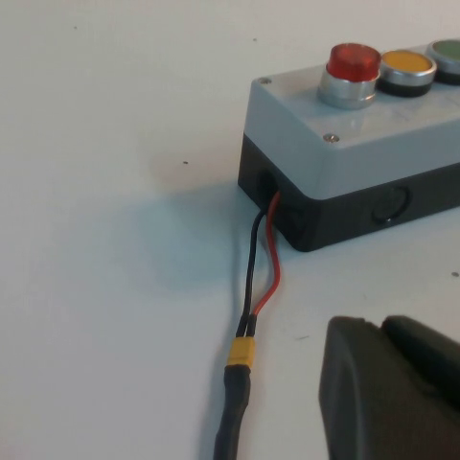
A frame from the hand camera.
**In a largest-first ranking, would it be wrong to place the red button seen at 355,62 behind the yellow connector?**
yes

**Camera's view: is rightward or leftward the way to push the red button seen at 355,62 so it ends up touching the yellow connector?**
leftward

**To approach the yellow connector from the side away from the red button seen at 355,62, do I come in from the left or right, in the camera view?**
left

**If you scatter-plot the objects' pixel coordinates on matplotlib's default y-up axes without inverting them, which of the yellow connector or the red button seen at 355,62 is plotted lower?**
the red button

